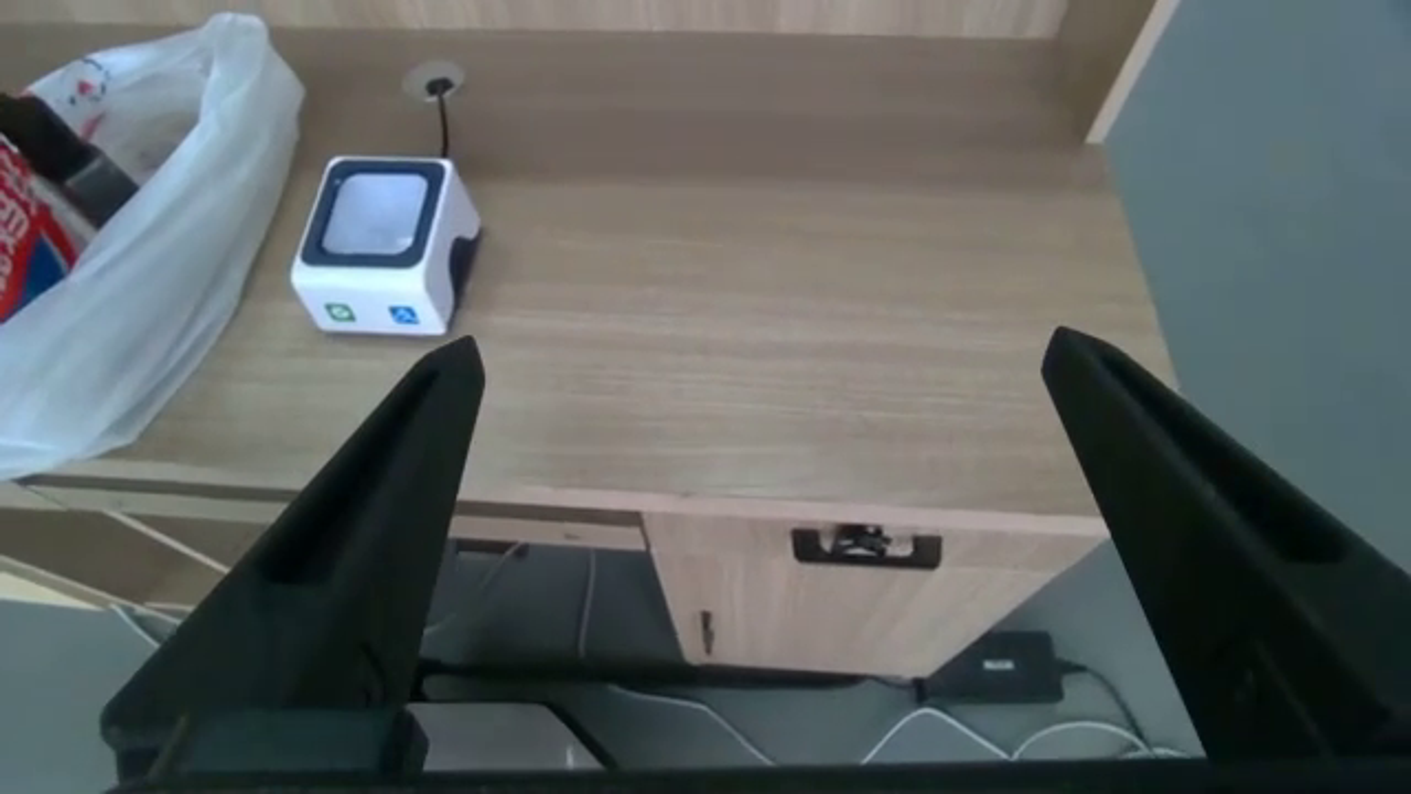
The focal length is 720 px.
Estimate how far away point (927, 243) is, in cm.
53.6
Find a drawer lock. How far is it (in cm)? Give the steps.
Location: (849, 541)
Endpoints: (791, 541), (939, 549)
Size in pixels = √((939 − 791)² + (549 − 541)²) = 148 px
True size ≈ 10.6 cm
Depth = focal length × true size / size in pixels = 720 × 10.6 / 148 = 51.6 cm
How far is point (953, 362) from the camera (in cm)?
48.2
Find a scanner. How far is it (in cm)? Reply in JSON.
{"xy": [389, 243], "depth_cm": 47.6}
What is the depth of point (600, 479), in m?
0.444
